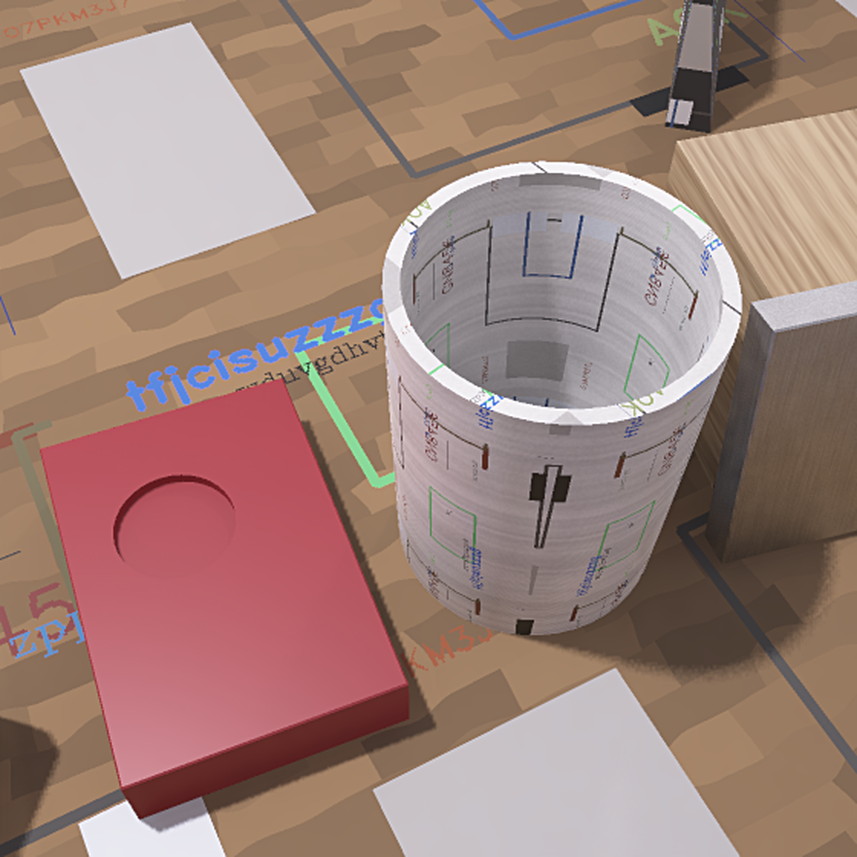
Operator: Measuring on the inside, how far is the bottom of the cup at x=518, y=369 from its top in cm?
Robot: 9.5
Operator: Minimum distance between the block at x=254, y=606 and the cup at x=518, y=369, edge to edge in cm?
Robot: 1.6
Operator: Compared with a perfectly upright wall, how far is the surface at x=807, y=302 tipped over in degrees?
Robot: 80
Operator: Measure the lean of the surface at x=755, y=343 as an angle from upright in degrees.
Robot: 0
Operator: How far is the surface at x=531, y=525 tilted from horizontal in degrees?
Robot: 89
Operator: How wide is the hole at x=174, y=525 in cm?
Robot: 3.3
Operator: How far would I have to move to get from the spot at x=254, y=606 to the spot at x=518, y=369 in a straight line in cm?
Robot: 10.4
